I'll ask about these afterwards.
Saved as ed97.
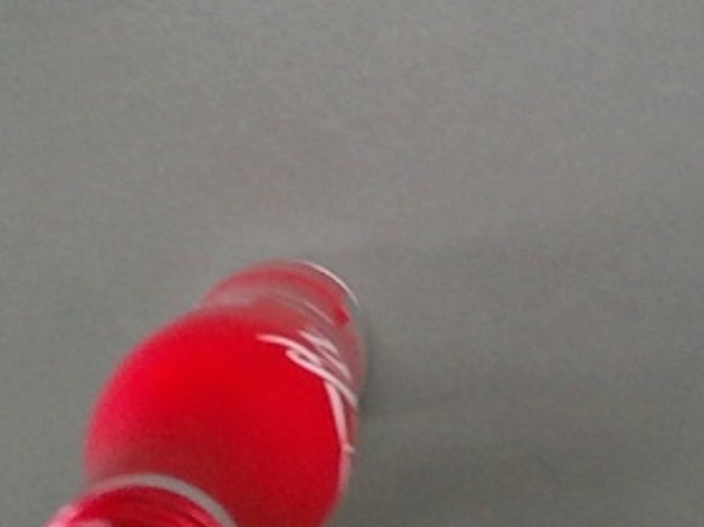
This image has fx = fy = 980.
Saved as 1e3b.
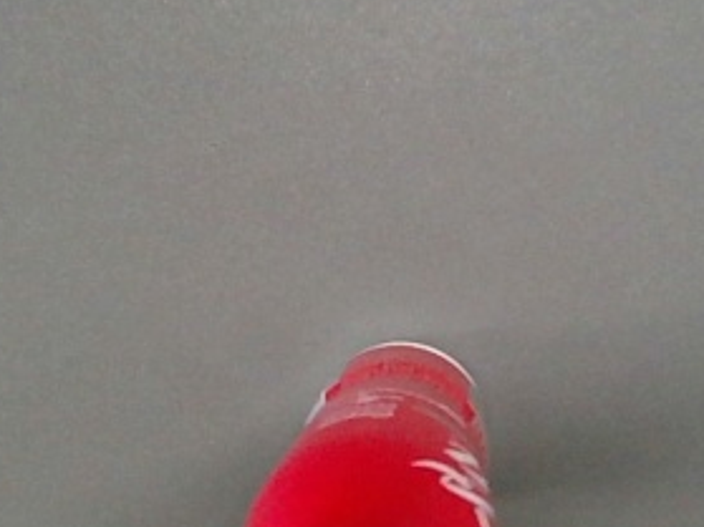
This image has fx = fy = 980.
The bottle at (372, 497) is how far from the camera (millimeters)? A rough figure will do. About 168 mm from the camera.
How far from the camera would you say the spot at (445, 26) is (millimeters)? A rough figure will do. The camera is 287 mm from the spot at (445, 26).
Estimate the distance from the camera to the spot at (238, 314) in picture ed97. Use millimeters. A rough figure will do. Close to 185 mm.
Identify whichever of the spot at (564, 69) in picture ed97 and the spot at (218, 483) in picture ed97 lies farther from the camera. The spot at (564, 69) in picture ed97 is further.
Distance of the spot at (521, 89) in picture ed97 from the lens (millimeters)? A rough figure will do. The spot at (521, 89) in picture ed97 sits about 286 mm away.
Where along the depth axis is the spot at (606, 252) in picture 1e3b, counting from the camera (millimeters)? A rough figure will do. 289 mm from the camera.
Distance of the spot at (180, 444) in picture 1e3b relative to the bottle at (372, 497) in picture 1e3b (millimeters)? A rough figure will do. 146 mm or so.
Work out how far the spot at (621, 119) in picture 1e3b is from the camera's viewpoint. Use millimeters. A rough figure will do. It's roughly 286 mm from the lens.
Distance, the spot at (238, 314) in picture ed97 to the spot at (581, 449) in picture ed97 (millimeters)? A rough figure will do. About 151 mm apart.
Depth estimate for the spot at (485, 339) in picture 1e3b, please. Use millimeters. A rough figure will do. 293 mm.
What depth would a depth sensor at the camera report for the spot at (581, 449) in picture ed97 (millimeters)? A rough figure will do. Its depth is about 295 mm.
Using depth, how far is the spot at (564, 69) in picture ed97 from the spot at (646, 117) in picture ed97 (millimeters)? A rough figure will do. Straight line: 28 mm.
